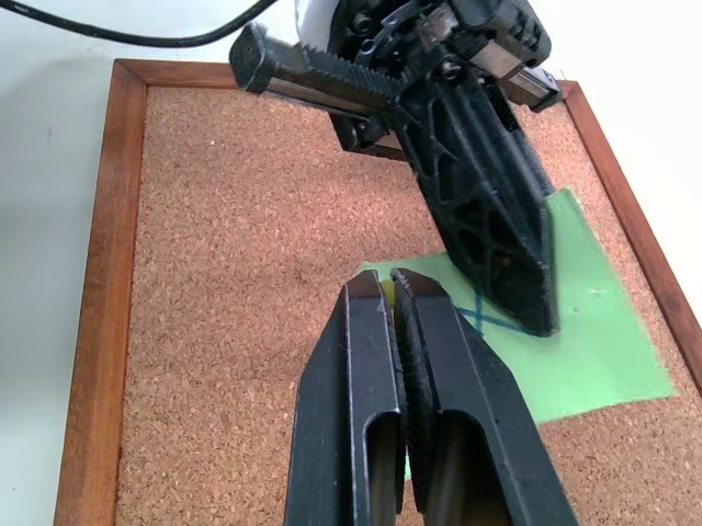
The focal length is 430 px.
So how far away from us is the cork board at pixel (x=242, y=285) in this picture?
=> About 0.196 meters.
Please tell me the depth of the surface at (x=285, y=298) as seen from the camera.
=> Depth: 0.197 meters.
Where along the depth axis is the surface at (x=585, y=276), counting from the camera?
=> About 0.110 meters.
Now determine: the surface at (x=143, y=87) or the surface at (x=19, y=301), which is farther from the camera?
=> The surface at (x=143, y=87) lies farther out.
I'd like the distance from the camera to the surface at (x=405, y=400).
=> Maybe 0.062 meters.
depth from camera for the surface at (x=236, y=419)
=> Looks like 0.170 meters.
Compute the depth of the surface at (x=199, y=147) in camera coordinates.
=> The depth is 0.228 meters.
